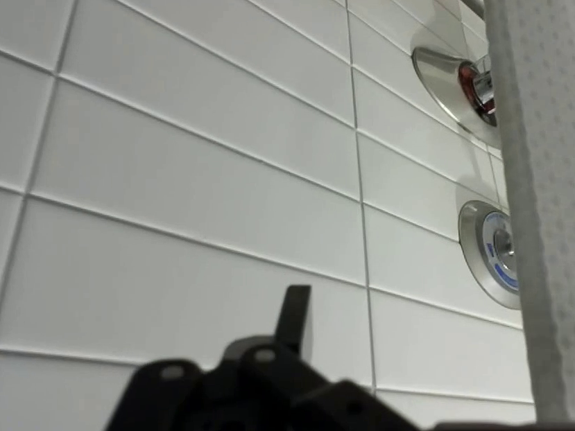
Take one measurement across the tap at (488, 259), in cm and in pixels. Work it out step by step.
Real span ≈ 11.3 cm
Endpoints: (479, 200), (496, 303)
Span in the image = √((496 - 479)² + (303 - 200)²) = 104 px
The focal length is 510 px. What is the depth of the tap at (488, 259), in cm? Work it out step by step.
Distance = focal length · real span / span in the image = 510 · 11.3 / 104 = 55.4 cm
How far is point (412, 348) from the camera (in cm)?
39.4
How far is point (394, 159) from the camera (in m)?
0.472
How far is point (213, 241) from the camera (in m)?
0.306
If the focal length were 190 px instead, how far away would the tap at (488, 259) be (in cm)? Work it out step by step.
Distance = focal length · real span / span in the image = 190 · 11.3 / 104 = 20.6 cm
